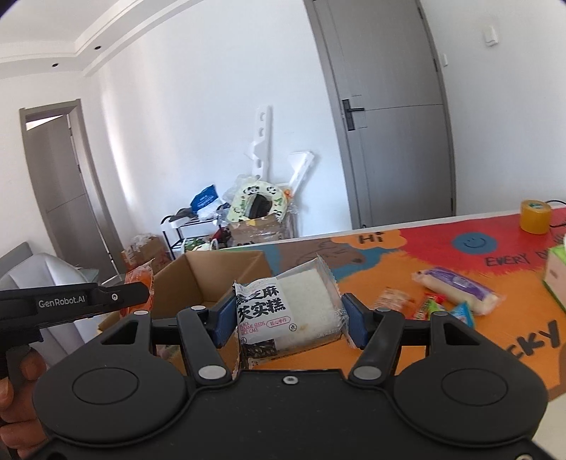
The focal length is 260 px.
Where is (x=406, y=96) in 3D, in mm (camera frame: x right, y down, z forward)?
(831, -981, 1580)

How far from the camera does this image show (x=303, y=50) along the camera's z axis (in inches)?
62.29

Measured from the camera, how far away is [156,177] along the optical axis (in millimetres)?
2243

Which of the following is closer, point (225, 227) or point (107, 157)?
point (225, 227)

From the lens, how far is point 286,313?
11.9cm

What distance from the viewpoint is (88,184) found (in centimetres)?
214.9

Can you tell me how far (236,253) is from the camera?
36.8 centimetres

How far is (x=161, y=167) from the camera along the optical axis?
2188 mm

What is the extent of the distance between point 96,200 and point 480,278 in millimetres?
3036

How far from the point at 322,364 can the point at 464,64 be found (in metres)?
1.681

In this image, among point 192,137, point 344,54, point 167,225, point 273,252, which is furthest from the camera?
point 167,225

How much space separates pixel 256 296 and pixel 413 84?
1.993 metres

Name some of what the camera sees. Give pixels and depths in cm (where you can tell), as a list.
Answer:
- yellow tape roll (535, 215)
- colourful table mat (389, 254): 46.5 cm
- white rice cake packet (288, 309): 12.1 cm
- box (215, 273): 39.9 cm
- purple-white long packet (456, 285): 29.1 cm

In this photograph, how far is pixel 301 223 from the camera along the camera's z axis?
83.91 inches

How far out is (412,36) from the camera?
1368 mm

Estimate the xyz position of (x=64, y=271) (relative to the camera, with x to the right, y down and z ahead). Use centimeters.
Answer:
(-78.3, 13.1, 65.9)

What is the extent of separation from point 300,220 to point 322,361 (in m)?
1.864

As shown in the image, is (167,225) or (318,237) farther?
(167,225)
